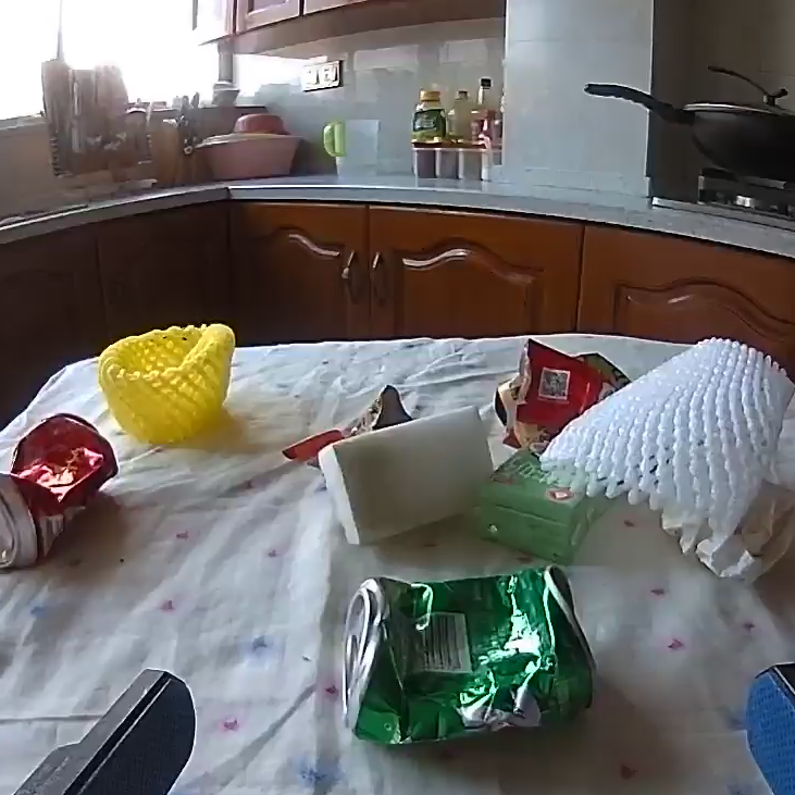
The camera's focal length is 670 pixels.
If the crumpled paper wad at (744,533) were shoved to the left across the picture, would it head toward the middle or the edge? The middle.
Shifting my gaze from the crushed red can at (34,492) to the crumpled paper wad at (744,533) in this shot, do my eyes move left or right? Right.
If I poke the left side of the crushed green can at (469,660), as seen in the image, does it move closer to the crushed red can at (34,492)? No.
Scanning this photo from top to bottom, which of the crushed red can at (34,492) or the crushed green can at (469,660) do you reach last? The crushed green can.
Sweeping the white foam block at (407,486) closer to the red snack wrapper at (554,397): fingers go on which side of the white foam block at (407,486), left or right, in the camera view? Left.
Sliding the red snack wrapper at (554,397) straight sideways out of the frame, which way is the longer trip, right or left? Left.
